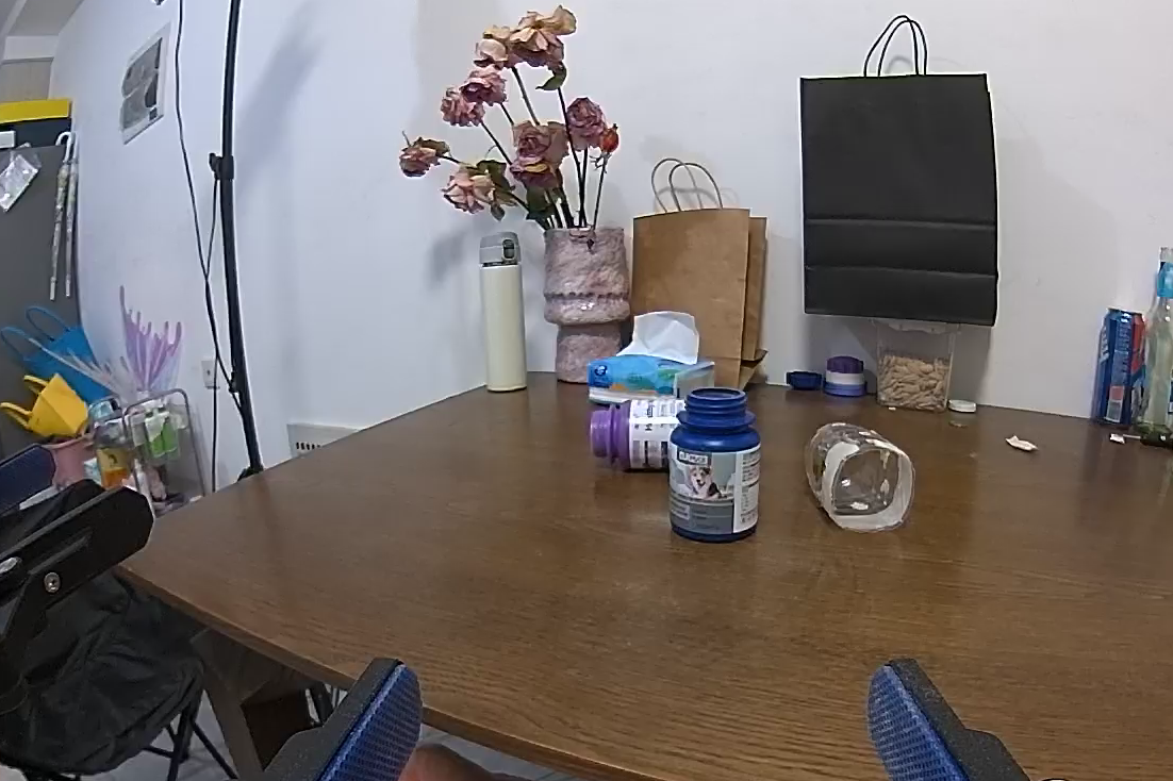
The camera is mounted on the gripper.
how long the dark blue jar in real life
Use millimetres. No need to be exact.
104mm
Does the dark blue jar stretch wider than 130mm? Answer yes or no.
no
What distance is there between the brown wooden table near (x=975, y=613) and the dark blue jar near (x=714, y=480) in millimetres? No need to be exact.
188mm
